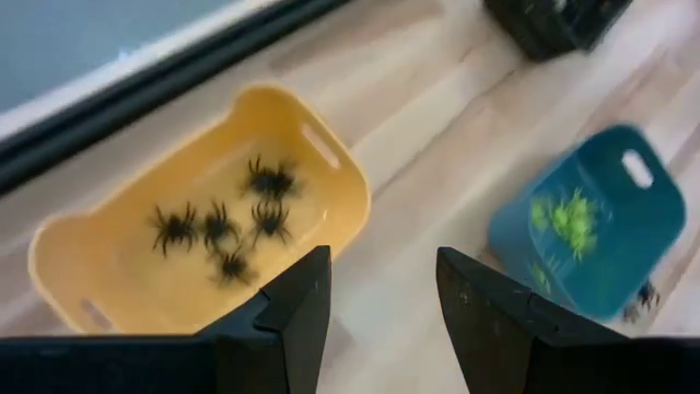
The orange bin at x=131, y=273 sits 21 cm from the camera.
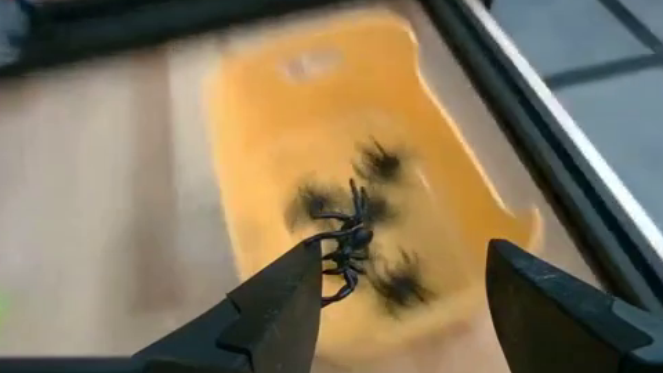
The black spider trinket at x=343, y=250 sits 21 cm from the camera.
